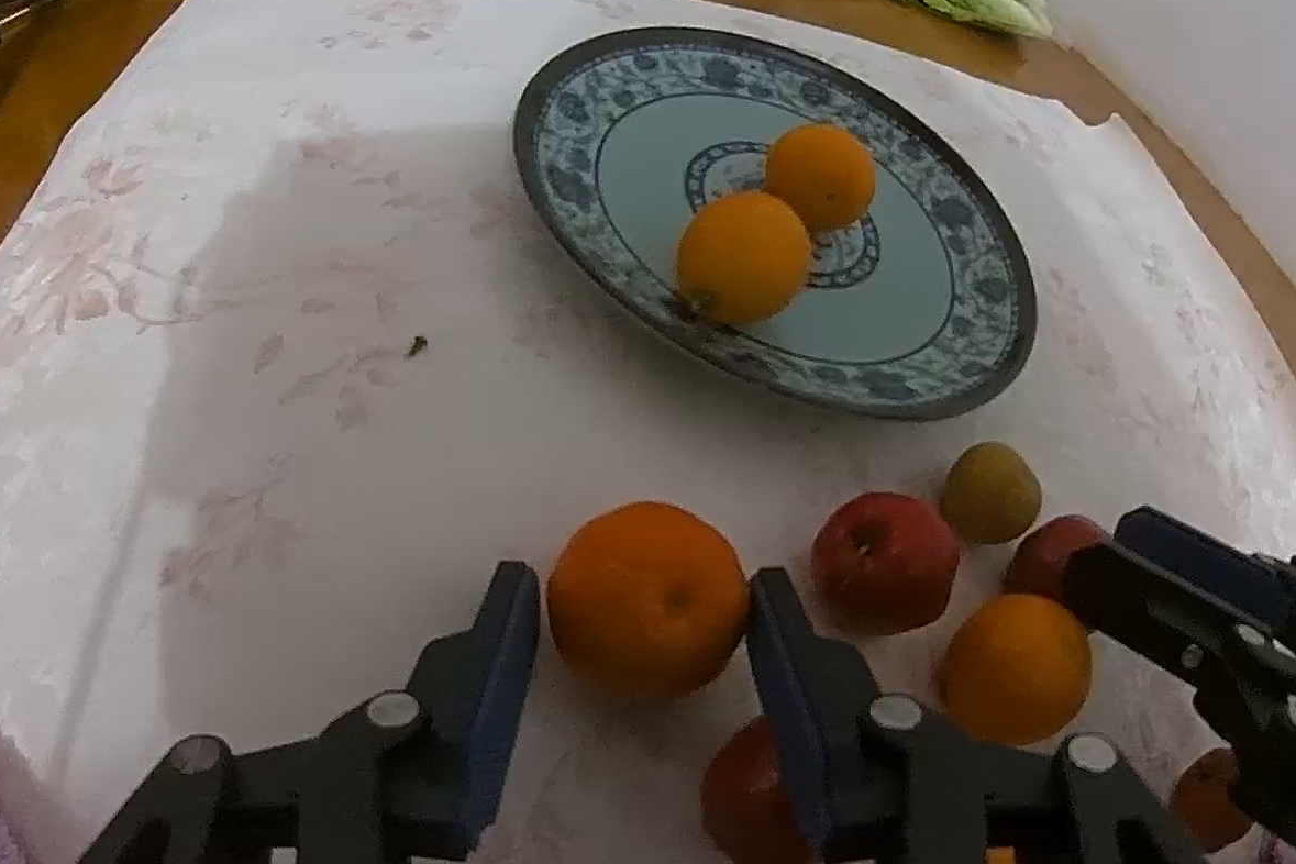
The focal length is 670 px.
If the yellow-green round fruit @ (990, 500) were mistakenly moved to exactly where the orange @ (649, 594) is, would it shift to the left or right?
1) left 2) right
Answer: 1
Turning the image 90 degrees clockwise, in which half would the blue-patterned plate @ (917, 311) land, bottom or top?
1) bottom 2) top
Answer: 1
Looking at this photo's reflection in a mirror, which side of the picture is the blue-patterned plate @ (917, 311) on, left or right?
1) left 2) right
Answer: 1
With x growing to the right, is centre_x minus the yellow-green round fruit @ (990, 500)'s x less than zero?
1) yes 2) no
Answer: 1
